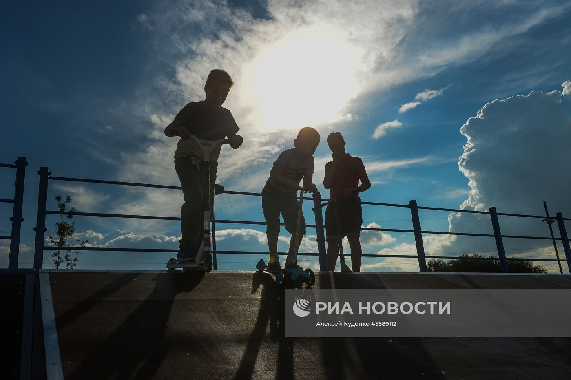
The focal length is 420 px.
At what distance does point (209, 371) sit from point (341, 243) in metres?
3.12

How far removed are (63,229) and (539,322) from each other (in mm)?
11585

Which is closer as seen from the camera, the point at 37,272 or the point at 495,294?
the point at 37,272

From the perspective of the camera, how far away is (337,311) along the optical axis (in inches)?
117

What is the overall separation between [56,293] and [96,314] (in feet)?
1.43

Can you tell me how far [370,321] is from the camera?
2.85m

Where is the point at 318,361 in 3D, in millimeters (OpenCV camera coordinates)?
(169, 883, 2162)

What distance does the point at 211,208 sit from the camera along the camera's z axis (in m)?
3.91

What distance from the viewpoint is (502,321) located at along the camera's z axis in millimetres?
3270

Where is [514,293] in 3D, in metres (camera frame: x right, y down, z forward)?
(2.29, 1.04, 4.20)

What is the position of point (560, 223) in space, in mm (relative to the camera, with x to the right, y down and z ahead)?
(5515, 675, 8422)

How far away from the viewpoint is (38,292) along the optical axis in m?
2.69

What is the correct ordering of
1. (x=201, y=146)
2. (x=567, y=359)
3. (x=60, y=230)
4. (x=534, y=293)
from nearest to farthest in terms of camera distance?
1. (x=567, y=359)
2. (x=201, y=146)
3. (x=534, y=293)
4. (x=60, y=230)

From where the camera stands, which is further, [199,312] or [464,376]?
[199,312]

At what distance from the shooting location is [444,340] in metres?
2.69

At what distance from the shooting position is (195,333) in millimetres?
2334

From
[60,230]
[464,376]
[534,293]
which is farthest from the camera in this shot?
[60,230]

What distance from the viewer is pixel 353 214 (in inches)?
187

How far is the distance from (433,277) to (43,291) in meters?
3.58

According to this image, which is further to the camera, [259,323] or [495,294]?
[495,294]

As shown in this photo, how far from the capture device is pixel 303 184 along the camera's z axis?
4.10 m

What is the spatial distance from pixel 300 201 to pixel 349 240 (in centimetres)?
127

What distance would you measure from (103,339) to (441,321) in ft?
7.50
